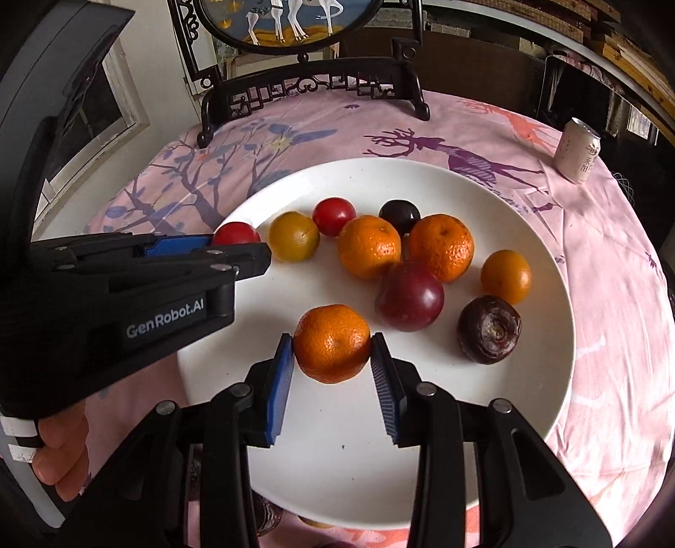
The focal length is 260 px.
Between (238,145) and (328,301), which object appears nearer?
(328,301)

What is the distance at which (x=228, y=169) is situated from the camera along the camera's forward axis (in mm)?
299

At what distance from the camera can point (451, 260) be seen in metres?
0.14

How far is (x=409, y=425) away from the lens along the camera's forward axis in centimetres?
6.5

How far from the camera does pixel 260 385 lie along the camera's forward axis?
0.08 meters

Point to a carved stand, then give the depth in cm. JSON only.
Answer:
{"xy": [312, 84], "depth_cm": 36.7}

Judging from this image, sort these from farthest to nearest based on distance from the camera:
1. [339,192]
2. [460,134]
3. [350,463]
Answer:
[460,134] → [339,192] → [350,463]

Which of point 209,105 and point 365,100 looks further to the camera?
point 365,100

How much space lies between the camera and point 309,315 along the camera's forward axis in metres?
0.12

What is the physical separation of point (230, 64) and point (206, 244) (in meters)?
1.47

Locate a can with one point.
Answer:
[579, 151]

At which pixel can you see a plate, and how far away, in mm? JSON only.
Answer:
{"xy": [379, 484], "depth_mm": 98}

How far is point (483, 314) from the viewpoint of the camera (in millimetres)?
128

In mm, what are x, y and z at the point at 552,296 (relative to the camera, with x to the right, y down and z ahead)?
(147, 15, 128)

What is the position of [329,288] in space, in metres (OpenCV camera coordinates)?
(-0.003, 0.009, 0.175)

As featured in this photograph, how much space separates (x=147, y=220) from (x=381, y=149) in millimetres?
306

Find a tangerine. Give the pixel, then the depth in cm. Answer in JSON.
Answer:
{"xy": [332, 344], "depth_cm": 11.5}

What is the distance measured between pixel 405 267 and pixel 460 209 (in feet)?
0.32

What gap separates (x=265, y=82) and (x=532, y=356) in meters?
0.51

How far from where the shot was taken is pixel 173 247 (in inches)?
4.73

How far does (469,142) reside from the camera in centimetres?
28.9
